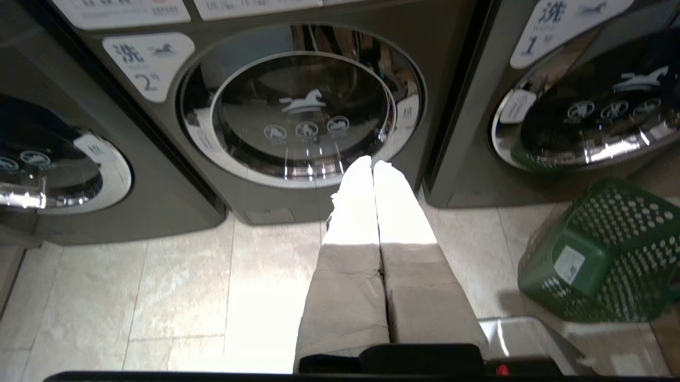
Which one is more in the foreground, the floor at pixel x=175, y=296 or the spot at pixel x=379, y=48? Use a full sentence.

Checking the floor at pixel x=175, y=296 against the spot at pixel x=379, y=48, the one with less depth is the spot at pixel x=379, y=48.

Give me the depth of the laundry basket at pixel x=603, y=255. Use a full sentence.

The range from the camera to the laundry basket at pixel x=603, y=255 is 45.9 inches.

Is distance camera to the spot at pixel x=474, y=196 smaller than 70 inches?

yes

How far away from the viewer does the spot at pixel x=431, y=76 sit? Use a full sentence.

The distance from the camera to the spot at pixel x=431, y=76 is 27.8 inches.

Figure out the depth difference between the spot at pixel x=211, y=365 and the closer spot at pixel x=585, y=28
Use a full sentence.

Behind the spot at pixel x=585, y=28, at a greater camera distance, sits the spot at pixel x=211, y=365, by 20.0 inches.

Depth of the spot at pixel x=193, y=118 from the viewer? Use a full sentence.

The spot at pixel x=193, y=118 has a depth from the camera of 29.0 inches.

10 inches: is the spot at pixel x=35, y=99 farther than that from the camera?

yes

